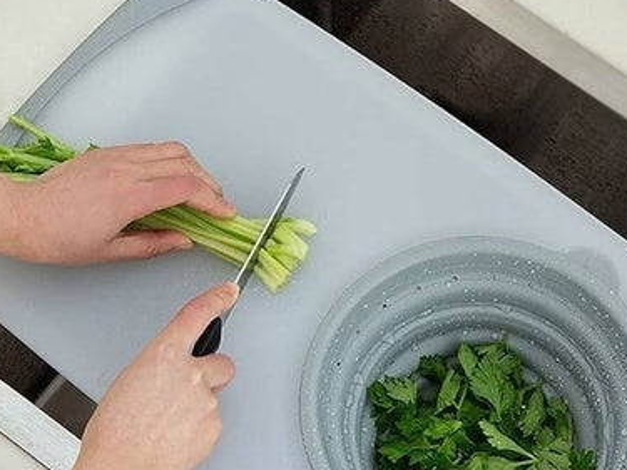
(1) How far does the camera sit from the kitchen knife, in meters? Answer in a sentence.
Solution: The depth is 1.37 meters.
